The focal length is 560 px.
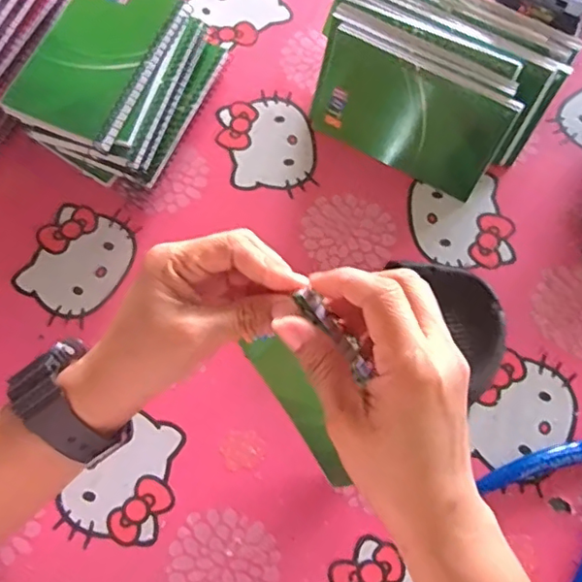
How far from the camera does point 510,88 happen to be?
363 mm

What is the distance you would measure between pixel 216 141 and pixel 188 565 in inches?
11.78

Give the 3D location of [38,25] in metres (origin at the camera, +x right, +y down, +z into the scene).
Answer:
(-0.192, -0.201, 0.429)

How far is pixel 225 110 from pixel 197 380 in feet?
0.701

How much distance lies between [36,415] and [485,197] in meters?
0.332

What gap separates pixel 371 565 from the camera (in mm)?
341

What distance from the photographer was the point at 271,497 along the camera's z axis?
35.7 centimetres

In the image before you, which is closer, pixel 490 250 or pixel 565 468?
pixel 565 468

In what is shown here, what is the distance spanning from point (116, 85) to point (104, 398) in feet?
0.752

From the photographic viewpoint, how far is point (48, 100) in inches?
15.34

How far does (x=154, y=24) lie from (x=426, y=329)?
1.030 feet

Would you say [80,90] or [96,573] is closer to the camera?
[96,573]

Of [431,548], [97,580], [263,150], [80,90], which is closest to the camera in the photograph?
[431,548]

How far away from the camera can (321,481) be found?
0.357 meters

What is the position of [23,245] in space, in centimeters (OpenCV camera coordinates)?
(-19.3, -3.3, 40.9)

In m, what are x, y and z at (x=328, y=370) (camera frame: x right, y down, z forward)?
(0.017, 0.035, 0.252)

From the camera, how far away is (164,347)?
0.272m

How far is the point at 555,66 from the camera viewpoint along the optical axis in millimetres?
363

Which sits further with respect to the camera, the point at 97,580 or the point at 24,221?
the point at 24,221

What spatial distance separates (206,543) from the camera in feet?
1.140

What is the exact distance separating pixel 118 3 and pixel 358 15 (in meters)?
0.178

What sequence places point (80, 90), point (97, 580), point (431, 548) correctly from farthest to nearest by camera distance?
point (80, 90) → point (97, 580) → point (431, 548)

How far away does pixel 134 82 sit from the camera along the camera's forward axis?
0.397m
